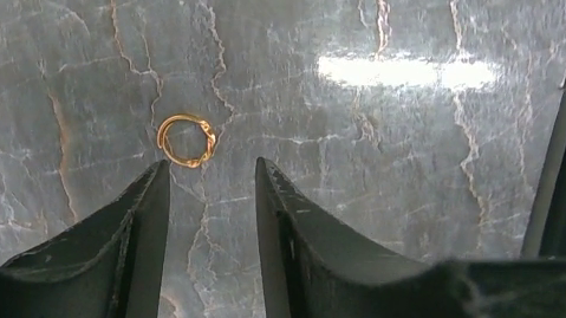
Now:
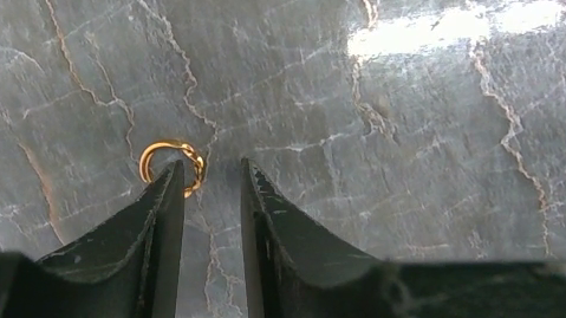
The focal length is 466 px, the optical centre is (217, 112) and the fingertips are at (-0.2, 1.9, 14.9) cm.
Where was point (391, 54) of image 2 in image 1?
[391, 77]
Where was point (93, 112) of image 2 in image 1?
[127, 78]
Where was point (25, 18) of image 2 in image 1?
out of view
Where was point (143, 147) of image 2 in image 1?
[165, 116]
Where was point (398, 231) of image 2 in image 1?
[365, 225]
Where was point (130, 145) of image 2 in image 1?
[153, 113]
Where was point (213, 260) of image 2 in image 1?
[202, 227]
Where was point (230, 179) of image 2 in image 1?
[234, 158]
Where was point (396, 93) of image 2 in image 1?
[388, 110]
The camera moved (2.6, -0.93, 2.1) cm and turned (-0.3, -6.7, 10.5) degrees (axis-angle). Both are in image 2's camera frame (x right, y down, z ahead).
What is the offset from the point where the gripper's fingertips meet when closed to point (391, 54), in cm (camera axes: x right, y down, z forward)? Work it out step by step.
In image 1: (391, 77)
Lens distortion: small
With the camera's turn undone = (391, 77) rotated by (0.3, 6.7, -10.5) degrees = (446, 35)
Disparity in x = 446 - 391 = 55 px
Pixels from centre = 446 - 217 = 229 px
Depth = (focal length * move right - pixels from centre * move ahead) / disparity = (466 * 2.6 - 229 * 2.1) / 55 = (1211.6 - 480.9) / 55 = 730.7 / 55 = 13.3 cm
Right of the camera = (x - centre x) * depth / focal length = (391 - 217) * 13.3 / 466 = 5.0 cm
Down from the camera = (y - centre y) * depth / focal length = (54 - 112) * 13.3 / 466 = -1.7 cm
Offset = (right, down, depth) - fingertips = (5.0, -1.7, 13.3) - (-0.2, 1.9, 14.9) = (5.2, -3.6, -1.6) cm
If I closed now, would that point be between the fingertips? no
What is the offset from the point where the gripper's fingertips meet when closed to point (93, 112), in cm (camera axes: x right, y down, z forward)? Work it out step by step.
In image 1: (127, 78)
Lens distortion: small
With the camera's turn undone = (127, 78) rotated by (0.3, 6.7, -10.5) degrees = (177, 88)
Disparity in x = 177 - 93 = 84 px
Pixels from centre = 177 - 217 = -40 px
Depth = (focal length * move right - pixels from centre * move ahead) / disparity = (466 * 2.6 - (-40) * 2.1) / 84 = (1211.6 - (-84)) / 84 = 1295.6 / 84 = 15.4 cm
Right of the camera = (x - centre x) * depth / focal length = (93 - 217) * 15.4 / 466 = -4.1 cm
Down from the camera = (y - centre y) * depth / focal length = (112 - 112) * 15.4 / 466 = 0.0 cm
Offset = (right, down, depth) - fingertips = (-4.1, 0.0, 15.4) - (-0.2, 1.9, 14.9) = (-3.9, -1.9, 0.5) cm
If I closed now, would that point be between the fingertips? no
